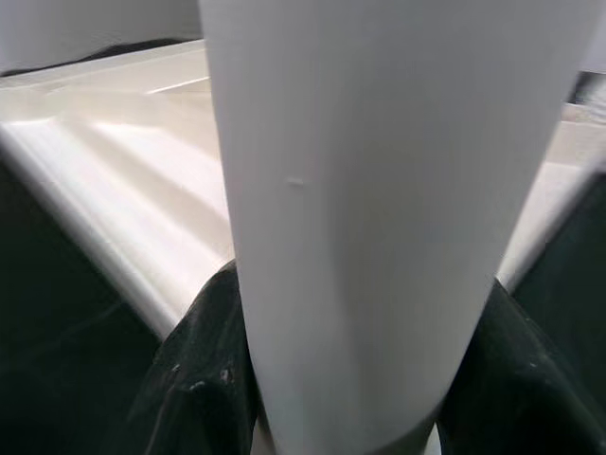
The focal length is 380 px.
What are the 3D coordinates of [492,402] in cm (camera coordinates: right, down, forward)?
(2.8, 2.7, 5.7)

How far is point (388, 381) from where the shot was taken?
56mm

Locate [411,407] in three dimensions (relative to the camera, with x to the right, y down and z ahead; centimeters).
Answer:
(1.7, 2.8, 5.8)

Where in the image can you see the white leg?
(379, 190)

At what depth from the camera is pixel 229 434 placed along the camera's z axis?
5.6 centimetres

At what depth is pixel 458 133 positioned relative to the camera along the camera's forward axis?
50 mm

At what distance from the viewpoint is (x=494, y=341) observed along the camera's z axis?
0.189ft

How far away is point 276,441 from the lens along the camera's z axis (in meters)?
0.065

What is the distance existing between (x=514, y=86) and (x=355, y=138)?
0.070 feet

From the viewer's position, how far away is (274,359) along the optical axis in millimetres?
60

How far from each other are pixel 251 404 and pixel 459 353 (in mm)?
34

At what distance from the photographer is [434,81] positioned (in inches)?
1.86

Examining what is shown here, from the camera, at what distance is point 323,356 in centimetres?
5.5

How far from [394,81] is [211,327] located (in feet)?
0.146
